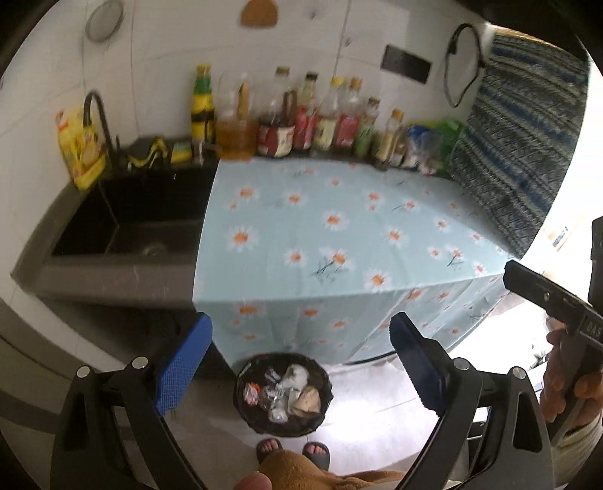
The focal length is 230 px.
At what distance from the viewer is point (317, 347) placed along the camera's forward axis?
0.557 m

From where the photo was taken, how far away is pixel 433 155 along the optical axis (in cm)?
68.5

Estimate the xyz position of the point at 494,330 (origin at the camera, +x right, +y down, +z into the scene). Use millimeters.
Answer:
(1489, 611, 1277)

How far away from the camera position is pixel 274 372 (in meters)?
0.608

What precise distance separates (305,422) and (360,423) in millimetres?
596

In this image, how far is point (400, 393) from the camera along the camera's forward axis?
1.002 m

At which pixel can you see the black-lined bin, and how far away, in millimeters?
(244, 381), 538 millimeters

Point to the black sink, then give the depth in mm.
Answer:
[129, 221], 602 mm

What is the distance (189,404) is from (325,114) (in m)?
1.262

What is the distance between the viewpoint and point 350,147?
65.9 cm

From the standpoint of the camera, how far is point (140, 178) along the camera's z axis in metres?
0.508

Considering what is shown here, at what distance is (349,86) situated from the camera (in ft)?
1.791

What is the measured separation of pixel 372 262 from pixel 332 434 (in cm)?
94.6

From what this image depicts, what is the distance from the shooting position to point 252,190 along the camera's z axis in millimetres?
493

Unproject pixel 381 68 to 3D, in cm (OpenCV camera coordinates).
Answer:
(23.4, -54.4, 50.1)

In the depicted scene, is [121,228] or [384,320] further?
[121,228]

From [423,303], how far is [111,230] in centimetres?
90.3

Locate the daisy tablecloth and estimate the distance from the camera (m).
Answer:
(339, 234), 0.438 m

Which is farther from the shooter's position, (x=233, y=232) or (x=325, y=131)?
(x=325, y=131)

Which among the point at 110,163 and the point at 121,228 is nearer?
the point at 110,163
